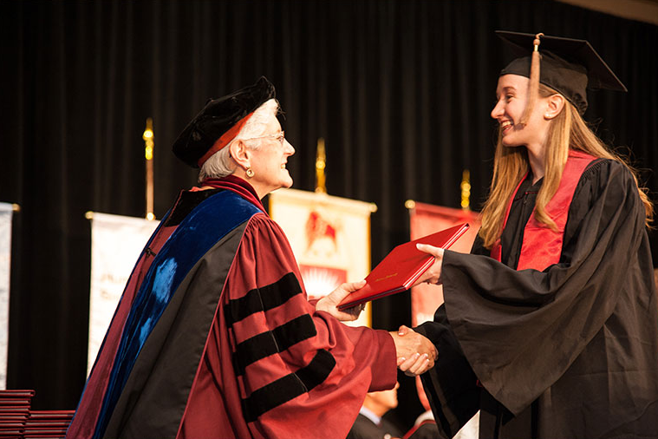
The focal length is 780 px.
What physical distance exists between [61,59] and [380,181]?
2.89m

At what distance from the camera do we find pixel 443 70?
755 cm

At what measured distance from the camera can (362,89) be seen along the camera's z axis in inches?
279

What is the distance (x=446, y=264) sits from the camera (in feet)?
8.75

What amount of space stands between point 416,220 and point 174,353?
4.13m

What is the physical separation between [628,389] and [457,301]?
0.64 m

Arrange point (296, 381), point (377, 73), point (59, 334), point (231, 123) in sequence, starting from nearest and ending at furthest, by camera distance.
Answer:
1. point (296, 381)
2. point (231, 123)
3. point (59, 334)
4. point (377, 73)

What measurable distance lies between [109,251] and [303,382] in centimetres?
289

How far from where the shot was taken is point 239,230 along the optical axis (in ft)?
8.41

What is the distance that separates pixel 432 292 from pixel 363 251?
65cm

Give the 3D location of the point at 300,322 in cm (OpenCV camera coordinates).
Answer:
(-9, 33, 246)

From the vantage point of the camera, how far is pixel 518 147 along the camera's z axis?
3.22 metres

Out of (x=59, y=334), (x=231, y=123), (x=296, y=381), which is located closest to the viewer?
(x=296, y=381)

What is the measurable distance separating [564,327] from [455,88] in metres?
5.29

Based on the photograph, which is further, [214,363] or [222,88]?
[222,88]

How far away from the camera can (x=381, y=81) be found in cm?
717

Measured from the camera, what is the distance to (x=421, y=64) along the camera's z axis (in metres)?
7.42

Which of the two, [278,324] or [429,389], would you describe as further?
[429,389]

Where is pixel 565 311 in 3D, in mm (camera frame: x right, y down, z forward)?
(796, 308, 2609)

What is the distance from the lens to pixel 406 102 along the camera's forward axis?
726 cm

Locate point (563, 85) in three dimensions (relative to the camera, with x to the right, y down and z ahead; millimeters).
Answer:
(921, -527, 3055)

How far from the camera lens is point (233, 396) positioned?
2.42 metres
